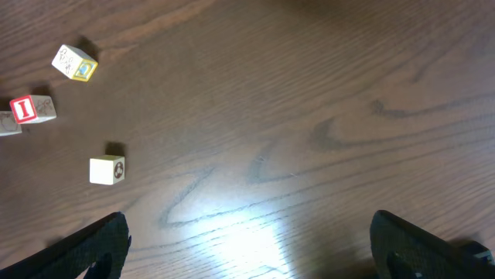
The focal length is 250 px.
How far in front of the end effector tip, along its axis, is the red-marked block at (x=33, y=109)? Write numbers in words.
twenty-two centimetres
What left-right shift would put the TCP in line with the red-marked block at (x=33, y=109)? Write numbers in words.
left twenty-six centimetres
